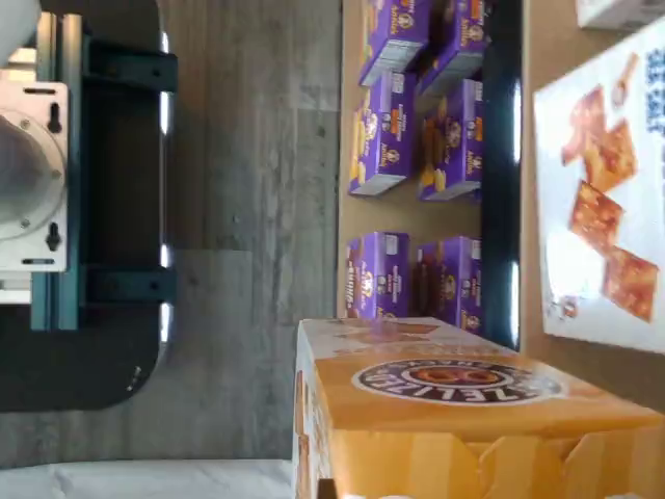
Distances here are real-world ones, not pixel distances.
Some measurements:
Measured point to point, the point at (131, 370) and the point at (70, 193) are 205 mm apart.
Measured point to point, the point at (401, 127) and the point at (301, 19) are 391 mm apart.
Measured point to point, the point at (353, 103) and the point at (52, 41) are 508 mm apart.
Looking through the camera, the point at (401, 127) is about 837 mm away.
